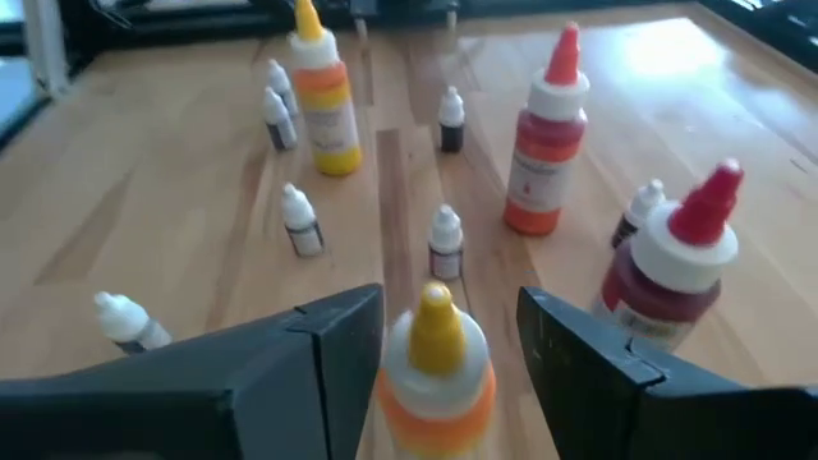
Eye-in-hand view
If a lamp at the camera lit two equally pale objects, which would get less light, the red-capped bottle near x=552, y=120 or the yellow-capped bottle near x=436, y=383?
1) the red-capped bottle
2) the yellow-capped bottle
1
Which of the red-capped bottle near x=552, y=120 or the tall yellow bottle near x=320, y=77 does not have the other one to its right, from the camera's view?
1) the tall yellow bottle
2) the red-capped bottle
2
If both were the same real size, which would look smaller in the photo: the yellow-capped bottle near x=436, y=383 or the red-capped bottle near x=552, y=120?
1) the red-capped bottle
2) the yellow-capped bottle
1
Which side edge of the image is the red-capped bottle near x=552, y=120 not nearer to than the tall yellow bottle near x=320, y=77, right or left?
1) left
2) right
1
